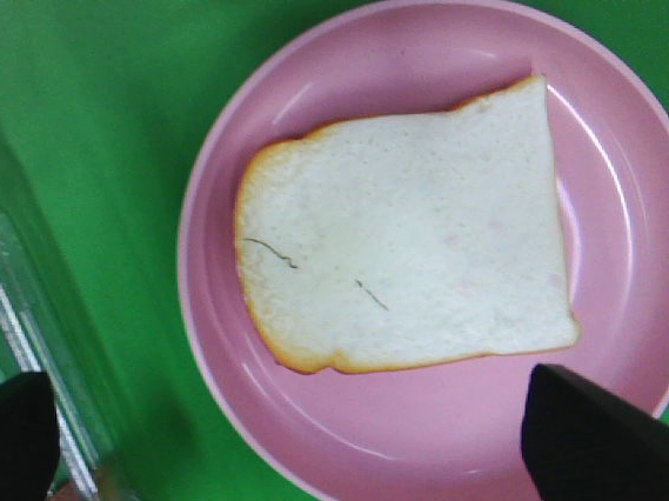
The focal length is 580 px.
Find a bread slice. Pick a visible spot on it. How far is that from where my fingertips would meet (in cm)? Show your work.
Where the fingertips would meet: at (290, 408), depth: about 12.1 cm
Bread slice: at (401, 244), depth: about 23.2 cm
Forward = object depth - fingertip depth = 23.2 - 12.1 = 11.1 cm
Right of the fingertips: about 4.4 cm
Down from the fingertips: about -3.7 cm
Straight-line distance = sqrt(forward^2 + right^2 + down^2) = sqrt(11.1^2 + 4.4^2 + (-3.7)^2) = 12.5 cm
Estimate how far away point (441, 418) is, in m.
0.263
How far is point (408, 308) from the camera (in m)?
0.235
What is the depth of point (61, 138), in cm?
25.0
